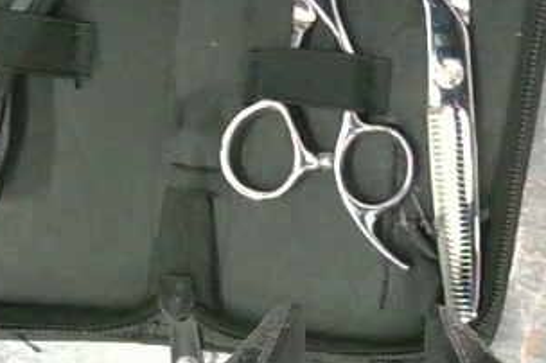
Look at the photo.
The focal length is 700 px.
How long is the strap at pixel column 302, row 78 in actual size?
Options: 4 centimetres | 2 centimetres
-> 4 centimetres
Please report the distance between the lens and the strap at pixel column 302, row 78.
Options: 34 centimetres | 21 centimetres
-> 21 centimetres
